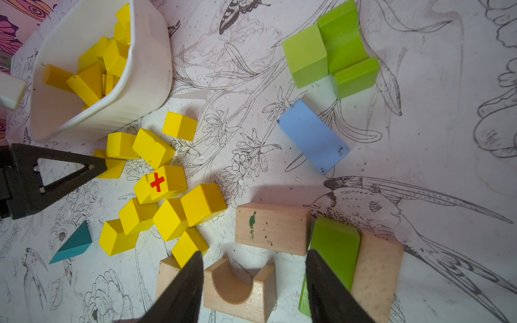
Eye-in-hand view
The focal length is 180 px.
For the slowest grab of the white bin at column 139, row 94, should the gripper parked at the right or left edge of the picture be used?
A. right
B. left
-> A
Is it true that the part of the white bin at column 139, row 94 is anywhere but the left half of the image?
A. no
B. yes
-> A
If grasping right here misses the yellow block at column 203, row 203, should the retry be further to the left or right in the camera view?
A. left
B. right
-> A
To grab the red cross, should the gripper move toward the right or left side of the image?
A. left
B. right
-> A
